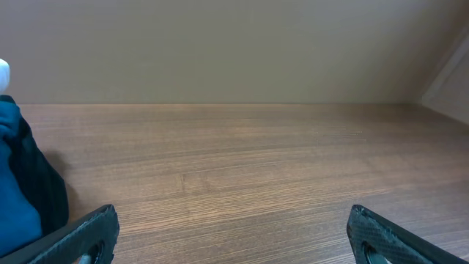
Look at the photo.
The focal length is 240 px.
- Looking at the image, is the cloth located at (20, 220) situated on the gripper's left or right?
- Left.
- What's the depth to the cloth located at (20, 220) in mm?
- Roughly 191 mm.
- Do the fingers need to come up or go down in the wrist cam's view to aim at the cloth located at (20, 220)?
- Down.
